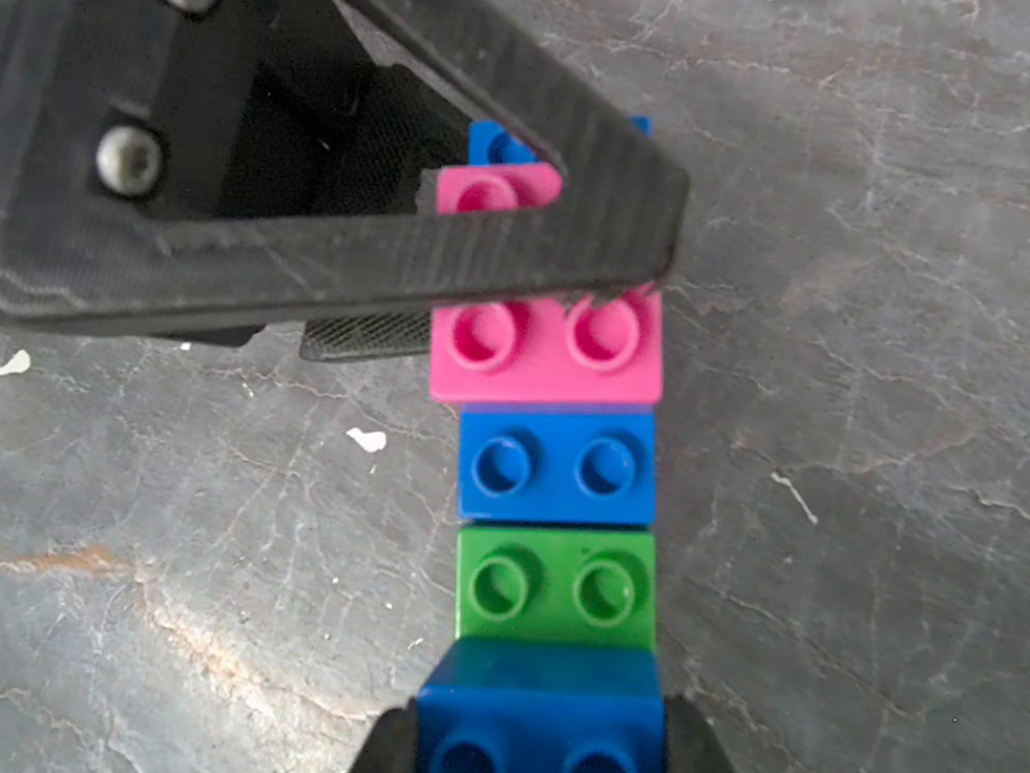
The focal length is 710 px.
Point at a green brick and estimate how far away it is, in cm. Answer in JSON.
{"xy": [548, 583], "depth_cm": 10.1}
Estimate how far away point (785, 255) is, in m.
0.199
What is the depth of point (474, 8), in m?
0.088
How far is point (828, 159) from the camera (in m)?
0.205
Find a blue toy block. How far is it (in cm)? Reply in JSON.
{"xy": [541, 723], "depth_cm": 8.4}
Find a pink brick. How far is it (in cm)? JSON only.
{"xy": [512, 351], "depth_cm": 9.4}
